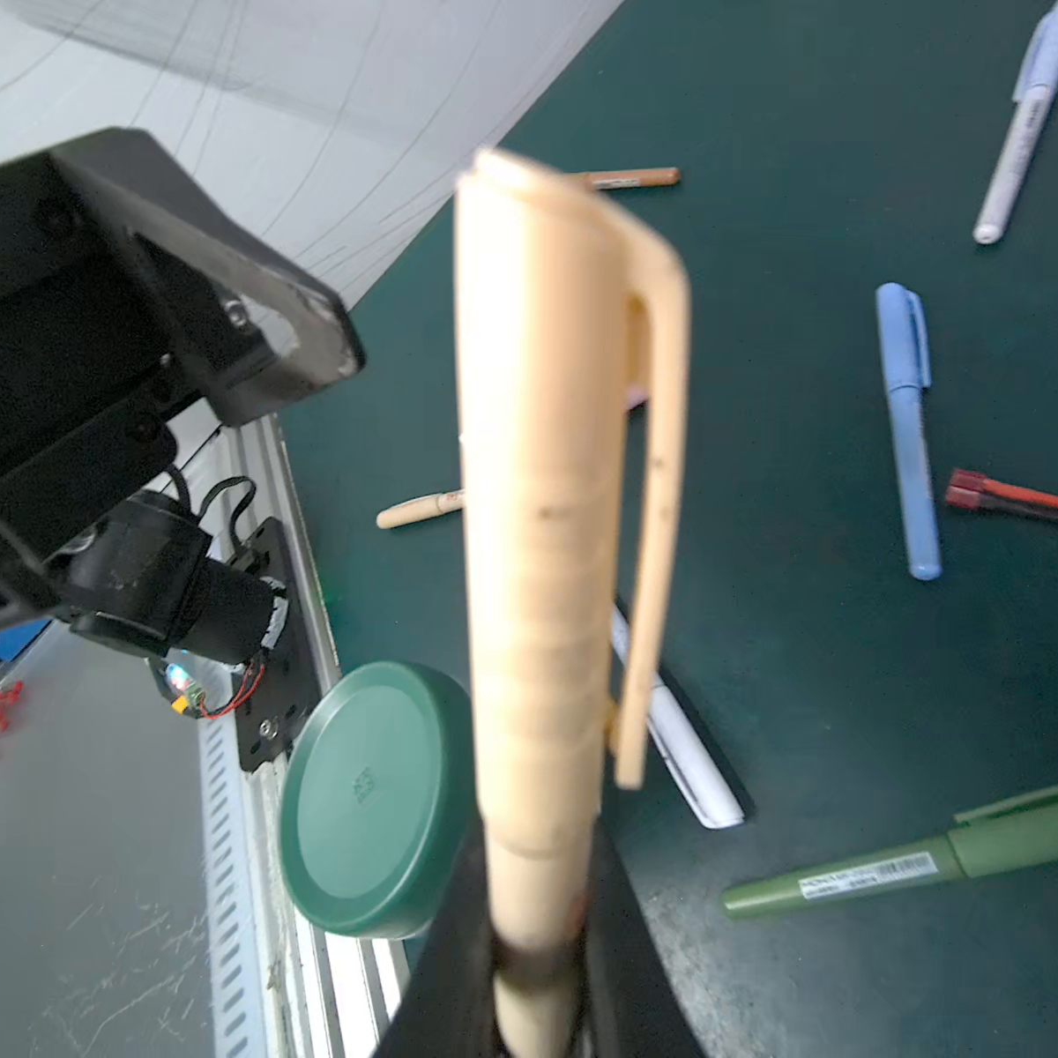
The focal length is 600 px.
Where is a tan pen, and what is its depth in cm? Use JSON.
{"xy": [540, 549], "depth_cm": 4.9}
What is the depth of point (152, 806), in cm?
45.2
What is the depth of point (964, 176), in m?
0.301
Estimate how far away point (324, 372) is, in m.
0.120
